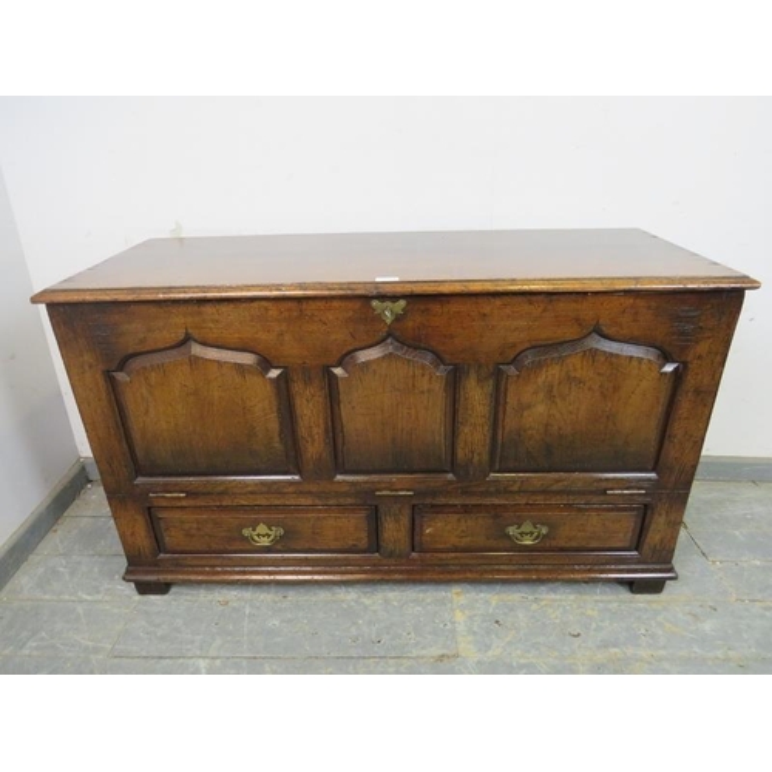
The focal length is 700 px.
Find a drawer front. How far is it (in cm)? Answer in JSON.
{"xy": [527, 528], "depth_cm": 142.8}
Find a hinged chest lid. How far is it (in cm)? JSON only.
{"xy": [397, 266], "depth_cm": 130.2}
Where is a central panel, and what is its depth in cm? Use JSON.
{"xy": [392, 411], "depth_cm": 131.1}
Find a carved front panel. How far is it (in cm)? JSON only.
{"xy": [204, 413], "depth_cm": 132.2}
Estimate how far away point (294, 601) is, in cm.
149.6
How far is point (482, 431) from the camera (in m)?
1.331
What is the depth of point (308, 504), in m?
1.416
